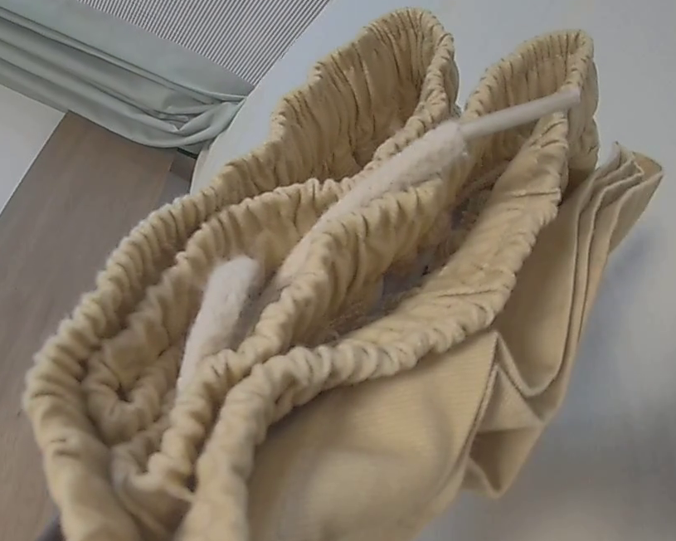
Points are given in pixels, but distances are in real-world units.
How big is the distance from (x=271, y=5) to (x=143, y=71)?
1.404 ft

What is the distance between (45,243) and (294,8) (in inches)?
38.18

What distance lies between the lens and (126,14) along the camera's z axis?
106.1 centimetres

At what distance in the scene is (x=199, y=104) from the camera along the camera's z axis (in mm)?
1194

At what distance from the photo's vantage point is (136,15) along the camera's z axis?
3.512 feet

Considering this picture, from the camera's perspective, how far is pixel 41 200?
0.936 m

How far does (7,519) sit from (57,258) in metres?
0.624

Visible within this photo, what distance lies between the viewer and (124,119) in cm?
111.9

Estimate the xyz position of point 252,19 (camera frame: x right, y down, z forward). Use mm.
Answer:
(-212, -740, 1142)

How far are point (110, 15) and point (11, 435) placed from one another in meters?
1.216

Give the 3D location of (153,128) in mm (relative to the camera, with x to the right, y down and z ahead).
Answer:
(-533, -429, 1162)

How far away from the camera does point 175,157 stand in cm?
130.7

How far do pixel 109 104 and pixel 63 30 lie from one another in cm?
26.1

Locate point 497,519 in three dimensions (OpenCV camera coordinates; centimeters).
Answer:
(11.8, 16.7, 28.6)

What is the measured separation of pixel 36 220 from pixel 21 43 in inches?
21.40

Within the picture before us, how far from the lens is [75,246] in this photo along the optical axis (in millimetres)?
958

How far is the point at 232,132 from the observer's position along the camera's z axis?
1133 mm

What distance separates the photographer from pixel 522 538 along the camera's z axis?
0.267 metres
